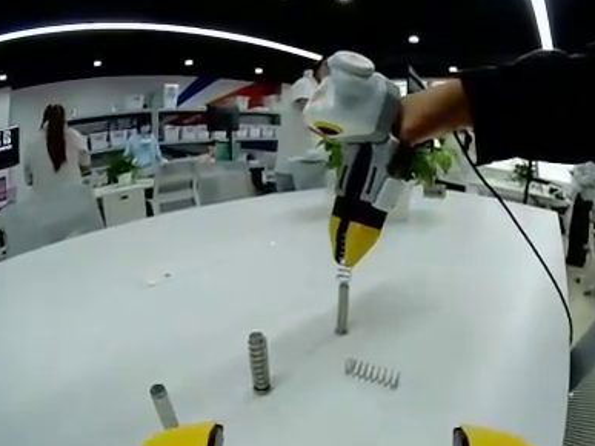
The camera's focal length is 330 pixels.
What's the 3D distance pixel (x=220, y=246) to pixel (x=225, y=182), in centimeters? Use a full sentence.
The straight-line distance between pixel (x=220, y=246) and pixel (x=225, y=182) is 227.4 cm.
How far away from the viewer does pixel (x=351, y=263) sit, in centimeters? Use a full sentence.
Pixel (x=351, y=263) appears at a camera distance of 31.7 cm.
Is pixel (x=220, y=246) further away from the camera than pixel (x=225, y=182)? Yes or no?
No
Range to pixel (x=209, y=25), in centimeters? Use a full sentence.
Relative to the camera, pixel (x=209, y=25) sits at a depth of 355.5 cm.
